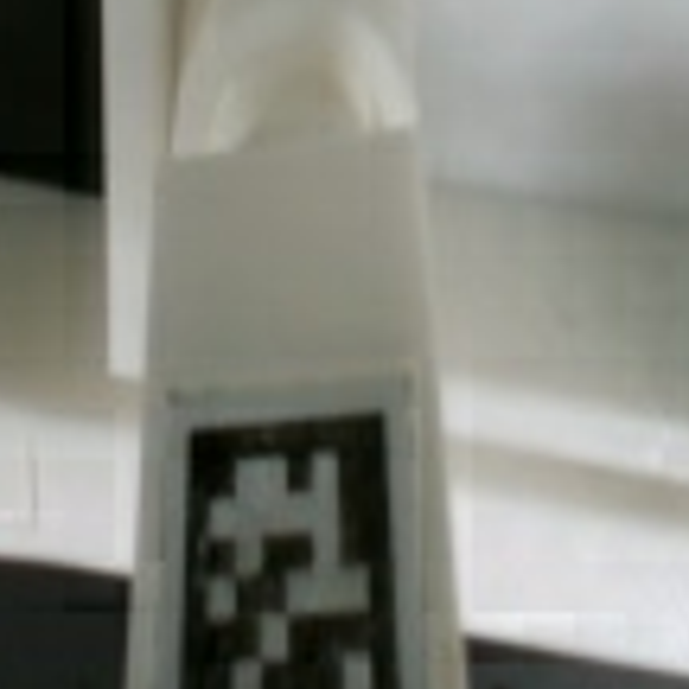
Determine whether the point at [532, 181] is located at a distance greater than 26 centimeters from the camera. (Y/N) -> N
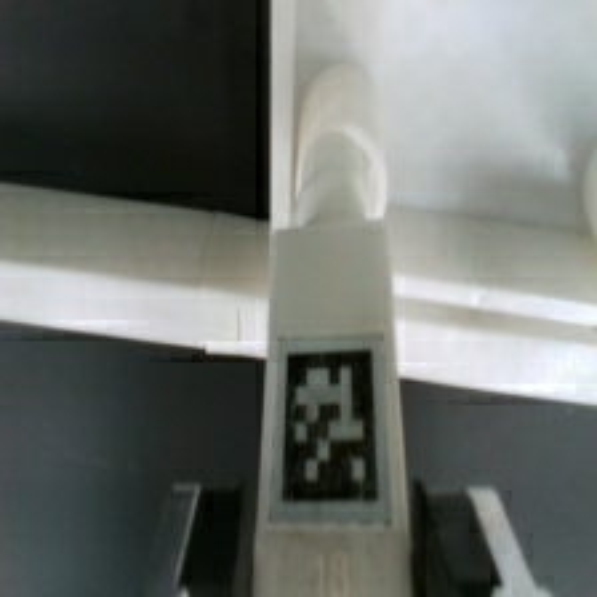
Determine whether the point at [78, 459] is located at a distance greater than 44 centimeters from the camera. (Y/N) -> N
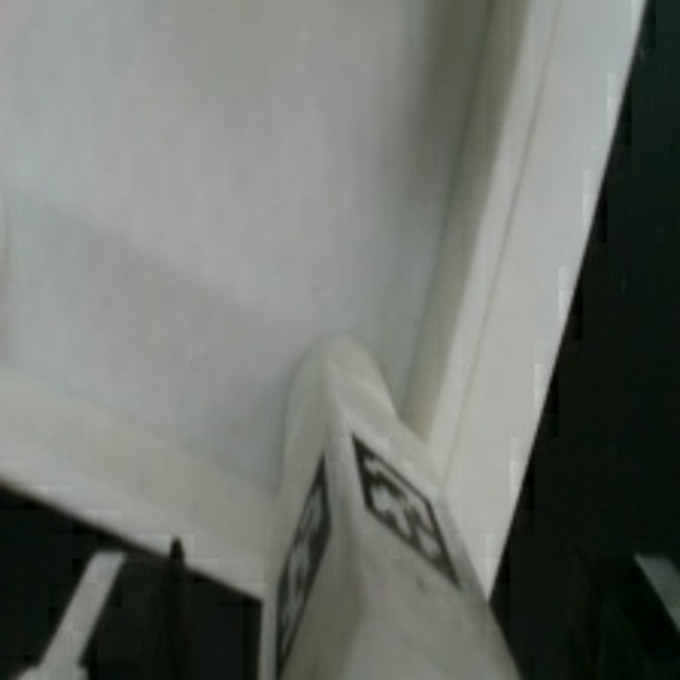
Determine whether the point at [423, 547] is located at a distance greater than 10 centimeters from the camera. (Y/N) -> N
